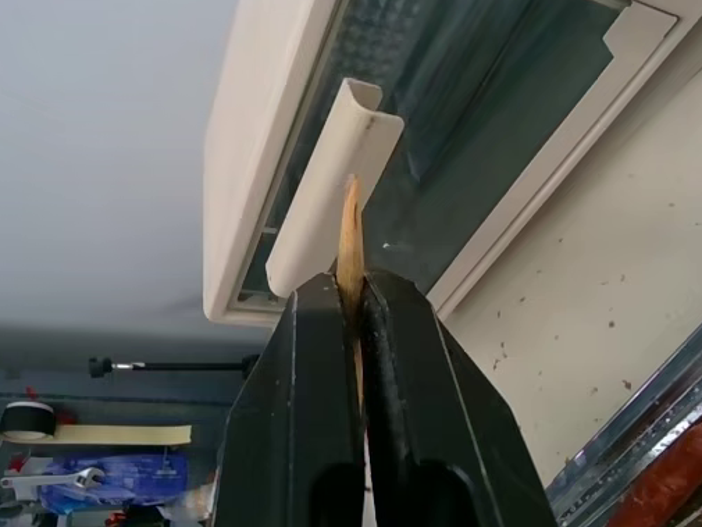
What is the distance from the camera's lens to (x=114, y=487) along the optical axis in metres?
1.101

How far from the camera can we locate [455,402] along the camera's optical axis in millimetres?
65

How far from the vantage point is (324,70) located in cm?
23.6

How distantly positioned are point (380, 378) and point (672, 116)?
0.268 metres

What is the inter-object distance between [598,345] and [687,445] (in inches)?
2.87

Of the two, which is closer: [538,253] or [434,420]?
[434,420]

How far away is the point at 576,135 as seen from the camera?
29.0cm

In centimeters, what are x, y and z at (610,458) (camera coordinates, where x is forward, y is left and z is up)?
(27.6, -12.7, -9.5)

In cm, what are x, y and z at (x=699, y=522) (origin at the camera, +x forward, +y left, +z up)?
(23.8, -14.5, -10.7)

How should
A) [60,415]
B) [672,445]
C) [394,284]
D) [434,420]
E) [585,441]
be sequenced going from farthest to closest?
[60,415] > [585,441] > [672,445] > [394,284] > [434,420]

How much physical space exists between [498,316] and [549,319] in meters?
0.048

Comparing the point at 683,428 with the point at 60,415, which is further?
the point at 60,415

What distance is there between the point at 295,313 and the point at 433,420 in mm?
25

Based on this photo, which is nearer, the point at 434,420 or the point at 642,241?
the point at 434,420

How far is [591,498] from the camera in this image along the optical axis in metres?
0.285

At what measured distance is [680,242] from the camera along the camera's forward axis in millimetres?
261

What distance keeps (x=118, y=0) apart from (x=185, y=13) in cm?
6.3

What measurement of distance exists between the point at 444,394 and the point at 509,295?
320 mm

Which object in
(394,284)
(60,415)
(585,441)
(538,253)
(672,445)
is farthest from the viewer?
(60,415)

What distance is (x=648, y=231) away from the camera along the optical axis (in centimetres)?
27.9

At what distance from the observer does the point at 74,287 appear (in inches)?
33.90

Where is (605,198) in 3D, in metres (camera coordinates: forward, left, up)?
(0.305, -0.140, 0.036)

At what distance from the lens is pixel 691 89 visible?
0.866ft
